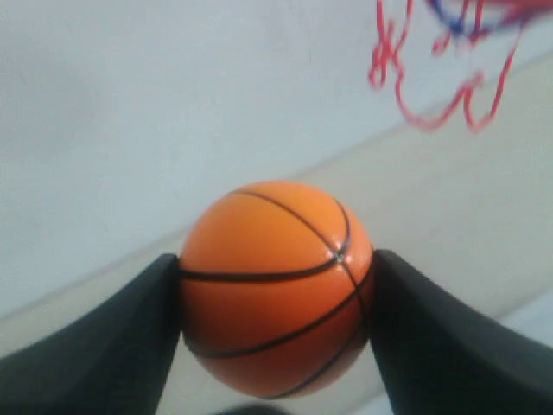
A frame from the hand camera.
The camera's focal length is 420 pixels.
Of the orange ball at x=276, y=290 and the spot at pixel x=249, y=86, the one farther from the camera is the spot at pixel x=249, y=86.
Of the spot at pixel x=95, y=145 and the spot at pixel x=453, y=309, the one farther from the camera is the spot at pixel x=95, y=145.
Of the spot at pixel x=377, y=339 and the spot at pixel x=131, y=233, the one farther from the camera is the spot at pixel x=131, y=233.
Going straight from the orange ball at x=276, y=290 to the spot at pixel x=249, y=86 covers nineteen centimetres.
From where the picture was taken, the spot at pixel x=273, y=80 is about twenty-seven centimetres away.
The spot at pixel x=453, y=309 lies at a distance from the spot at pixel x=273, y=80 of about twenty-one centimetres.
